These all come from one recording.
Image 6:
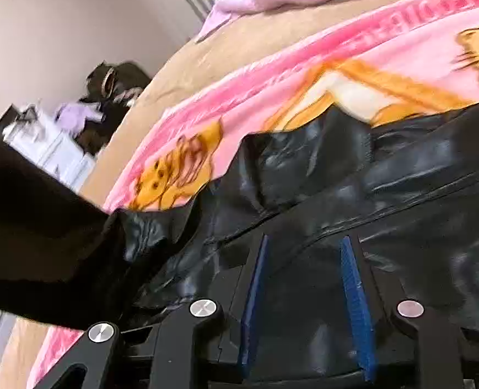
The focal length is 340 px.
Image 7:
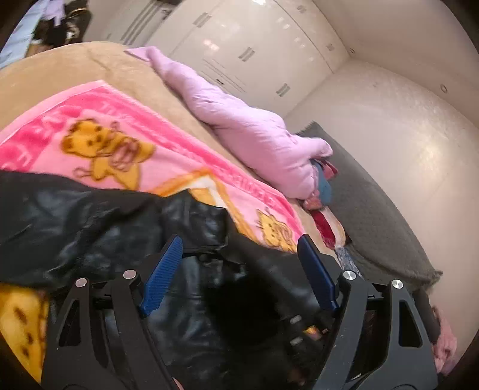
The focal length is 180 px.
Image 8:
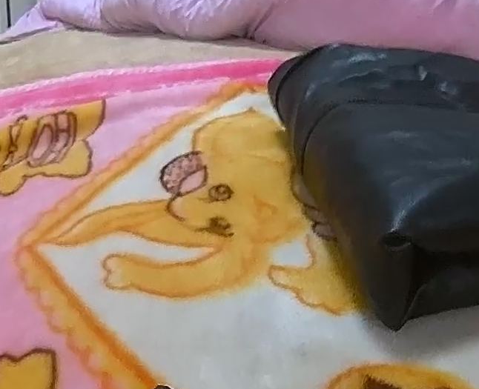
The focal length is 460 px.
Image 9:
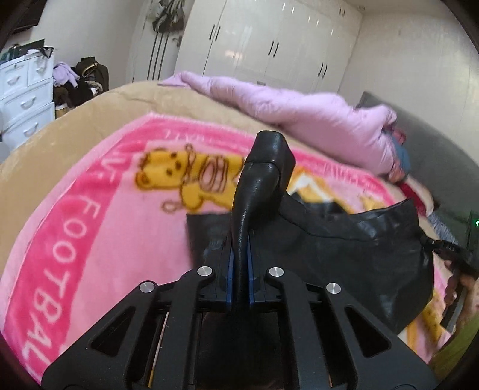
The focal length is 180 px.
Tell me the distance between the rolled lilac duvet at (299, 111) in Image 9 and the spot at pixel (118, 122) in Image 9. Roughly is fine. 0.73 metres
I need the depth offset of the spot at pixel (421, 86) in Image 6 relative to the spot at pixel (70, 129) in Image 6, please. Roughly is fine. -1.42 metres
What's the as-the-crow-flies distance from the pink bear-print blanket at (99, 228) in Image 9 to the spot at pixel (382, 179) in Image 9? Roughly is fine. 1.30 metres
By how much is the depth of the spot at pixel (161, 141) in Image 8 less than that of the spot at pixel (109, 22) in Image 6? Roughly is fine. 2.16 metres
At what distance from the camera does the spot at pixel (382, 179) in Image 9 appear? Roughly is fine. 0.90 metres
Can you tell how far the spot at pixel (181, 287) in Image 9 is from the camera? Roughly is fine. 0.07 metres
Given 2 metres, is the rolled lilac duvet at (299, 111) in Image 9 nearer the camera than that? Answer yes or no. yes
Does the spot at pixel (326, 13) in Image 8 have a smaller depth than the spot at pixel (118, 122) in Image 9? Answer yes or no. no
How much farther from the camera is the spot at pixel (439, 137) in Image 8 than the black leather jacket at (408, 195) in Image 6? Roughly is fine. 0.04 metres
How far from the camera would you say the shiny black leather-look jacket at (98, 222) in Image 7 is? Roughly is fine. 0.20 metres
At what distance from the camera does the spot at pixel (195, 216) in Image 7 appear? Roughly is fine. 0.38 metres
